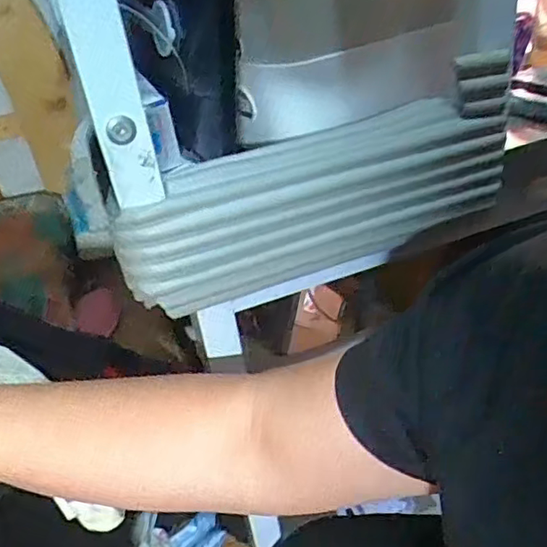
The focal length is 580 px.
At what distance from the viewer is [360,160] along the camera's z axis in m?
0.330

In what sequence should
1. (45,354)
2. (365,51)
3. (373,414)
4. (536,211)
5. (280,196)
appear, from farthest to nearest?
(45,354), (536,211), (365,51), (280,196), (373,414)

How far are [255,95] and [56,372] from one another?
0.965 feet

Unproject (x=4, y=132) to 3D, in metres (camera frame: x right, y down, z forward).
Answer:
(-0.533, -0.279, 1.143)

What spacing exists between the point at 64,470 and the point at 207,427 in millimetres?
85

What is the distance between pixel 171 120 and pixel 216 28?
65 millimetres

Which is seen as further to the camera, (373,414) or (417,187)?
(417,187)

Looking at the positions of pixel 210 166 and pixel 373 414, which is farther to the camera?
pixel 210 166

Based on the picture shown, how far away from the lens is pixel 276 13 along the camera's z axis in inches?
13.34

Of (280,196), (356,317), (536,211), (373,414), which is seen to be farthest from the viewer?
(356,317)

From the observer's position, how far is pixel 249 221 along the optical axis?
31.9 centimetres

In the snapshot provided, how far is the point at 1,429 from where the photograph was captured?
331 millimetres

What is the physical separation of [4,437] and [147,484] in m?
0.085

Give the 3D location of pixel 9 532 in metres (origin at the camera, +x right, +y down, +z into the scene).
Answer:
(-0.217, 0.212, 0.473)

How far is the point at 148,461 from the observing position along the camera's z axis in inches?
13.00

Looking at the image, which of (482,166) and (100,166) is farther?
(482,166)

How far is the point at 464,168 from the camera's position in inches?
13.99

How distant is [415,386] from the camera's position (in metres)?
0.264

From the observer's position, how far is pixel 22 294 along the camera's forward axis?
94.1cm

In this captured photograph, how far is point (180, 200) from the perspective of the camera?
30.7 centimetres

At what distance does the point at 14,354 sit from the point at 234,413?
244mm

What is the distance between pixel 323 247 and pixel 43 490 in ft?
0.716

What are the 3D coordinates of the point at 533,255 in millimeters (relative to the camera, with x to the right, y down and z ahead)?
(110, -7, 244)
